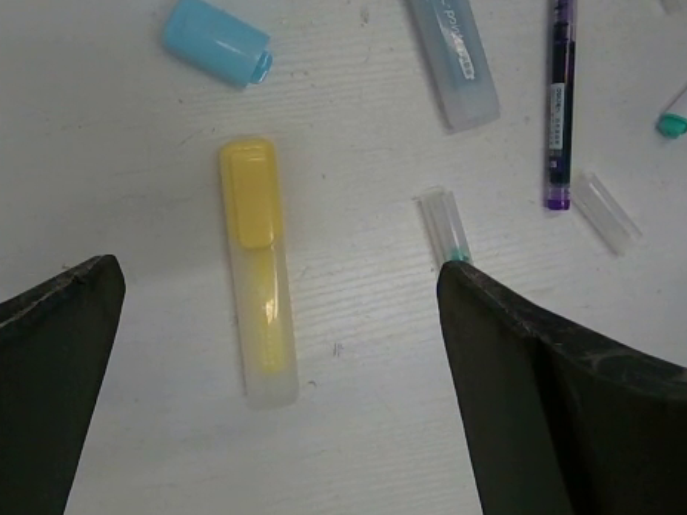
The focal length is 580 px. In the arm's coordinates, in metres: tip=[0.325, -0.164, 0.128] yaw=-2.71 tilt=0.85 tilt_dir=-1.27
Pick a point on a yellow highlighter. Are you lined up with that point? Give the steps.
Yellow highlighter: at (248, 160)
Spot straight below the gripper: (253, 236)
Error right in the image ≈ -0.002 m
Error up in the image ≈ 0.032 m
Image right, in the arm's axes = (cos(yaw), sin(yaw)) = (cos(-2.71), sin(-2.71)) = (-0.908, -0.418)
Image up, in the arm's axes = (-sin(yaw), cos(yaw)) = (0.418, -0.908)
Move = error right × image right + error up × image up = -0.002 × (-0.908, -0.418) + 0.032 × (0.418, -0.908) = (0.015, -0.028) m
New position = tip + move = (0.325, -0.164) + (0.015, -0.028) = (0.340, -0.192) m
Length of the move = √(0.015² + (-0.028)²) = 0.032 m
Lined up (within 0.02 m)? 0.032 ≥ 0.02, so no
